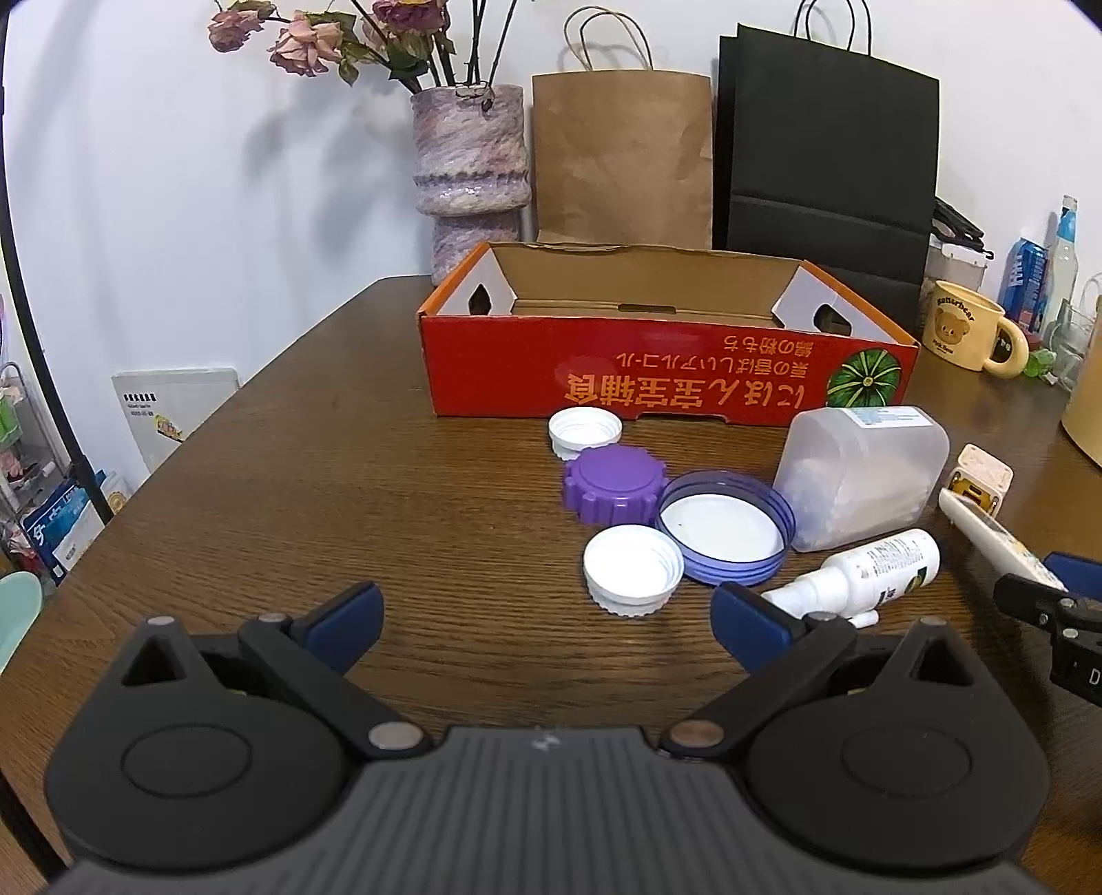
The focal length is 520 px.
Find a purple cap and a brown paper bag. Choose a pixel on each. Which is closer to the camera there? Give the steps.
Purple cap: pixel (614, 486), depth: about 24.6 cm
Brown paper bag: pixel (621, 144), depth: about 49.3 cm
Compare the depths: 24.6 < 49.3
Answer: purple cap
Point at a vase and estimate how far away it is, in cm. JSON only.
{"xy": [468, 131], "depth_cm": 44.9}
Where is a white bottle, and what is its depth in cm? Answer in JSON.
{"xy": [859, 579], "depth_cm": 17.9}
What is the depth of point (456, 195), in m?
0.487
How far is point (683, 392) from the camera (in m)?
0.310
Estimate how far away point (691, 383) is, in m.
0.306
